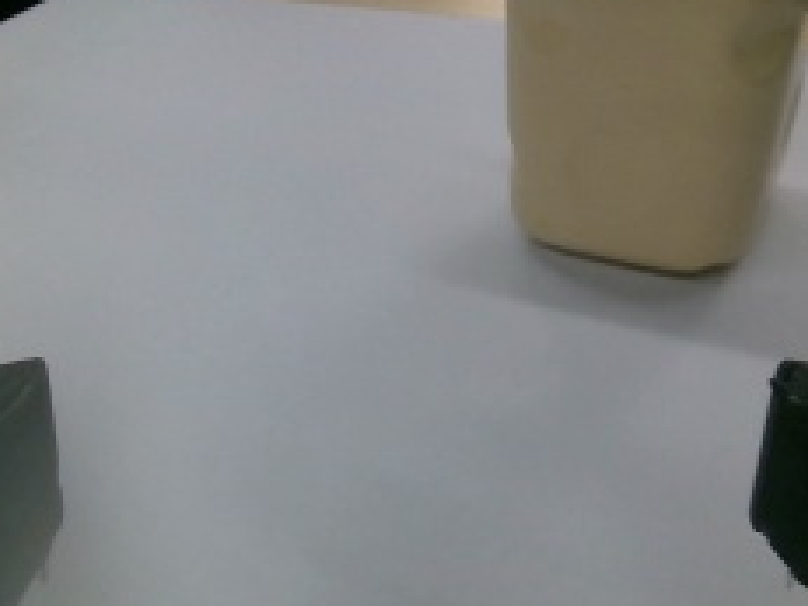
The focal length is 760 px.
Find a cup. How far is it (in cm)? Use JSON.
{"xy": [655, 15], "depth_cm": 20.5}
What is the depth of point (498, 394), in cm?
23.6
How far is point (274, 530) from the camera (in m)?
0.212
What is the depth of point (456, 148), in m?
0.353
